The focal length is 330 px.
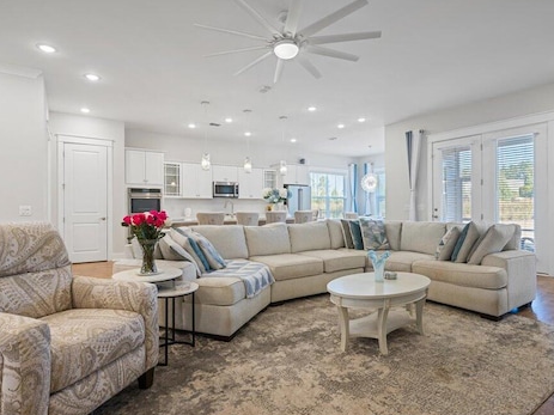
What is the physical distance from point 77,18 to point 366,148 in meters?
8.56

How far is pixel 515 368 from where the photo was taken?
2.29 meters

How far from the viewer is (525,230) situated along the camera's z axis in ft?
17.4

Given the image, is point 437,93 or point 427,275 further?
point 437,93

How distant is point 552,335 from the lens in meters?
2.85

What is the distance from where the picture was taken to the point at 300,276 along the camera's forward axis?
3942mm

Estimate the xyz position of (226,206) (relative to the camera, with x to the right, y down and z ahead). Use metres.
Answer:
(-1.34, -0.04, 8.94)

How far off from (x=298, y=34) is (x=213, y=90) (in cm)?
260

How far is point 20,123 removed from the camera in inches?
165

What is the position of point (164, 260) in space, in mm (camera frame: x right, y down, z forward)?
(-1076, 503, 3196)

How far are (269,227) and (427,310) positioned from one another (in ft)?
7.13

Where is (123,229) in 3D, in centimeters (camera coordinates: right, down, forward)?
(-309, 43, 674)

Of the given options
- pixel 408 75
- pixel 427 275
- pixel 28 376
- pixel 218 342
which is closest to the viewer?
pixel 28 376

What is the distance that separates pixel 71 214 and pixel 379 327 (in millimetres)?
6078

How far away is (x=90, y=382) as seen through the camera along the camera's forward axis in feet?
5.29

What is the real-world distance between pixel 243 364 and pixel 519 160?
542 cm

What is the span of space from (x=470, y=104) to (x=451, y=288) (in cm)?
395

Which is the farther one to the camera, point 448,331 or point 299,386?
point 448,331

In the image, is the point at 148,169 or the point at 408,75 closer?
the point at 408,75

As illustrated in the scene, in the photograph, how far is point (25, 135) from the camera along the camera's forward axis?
4219 mm

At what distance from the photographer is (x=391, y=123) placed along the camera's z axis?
23.8 feet

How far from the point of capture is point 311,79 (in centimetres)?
459

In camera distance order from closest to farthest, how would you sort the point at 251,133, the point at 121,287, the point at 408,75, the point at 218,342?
the point at 121,287, the point at 218,342, the point at 408,75, the point at 251,133
